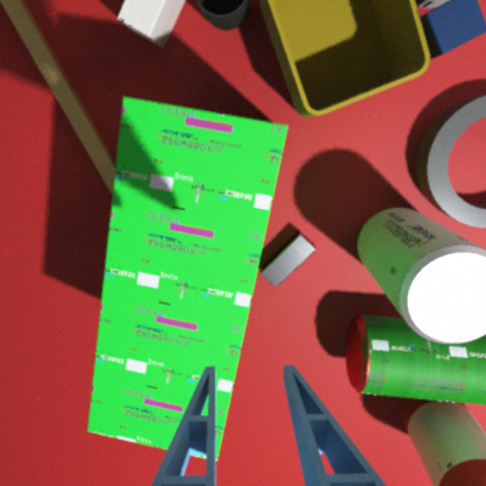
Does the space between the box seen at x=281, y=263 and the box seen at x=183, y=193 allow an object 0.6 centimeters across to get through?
yes
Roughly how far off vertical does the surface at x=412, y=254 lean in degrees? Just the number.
0
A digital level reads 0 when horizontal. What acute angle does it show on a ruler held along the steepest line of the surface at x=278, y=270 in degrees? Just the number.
0
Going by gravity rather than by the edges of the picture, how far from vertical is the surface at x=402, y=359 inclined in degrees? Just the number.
63
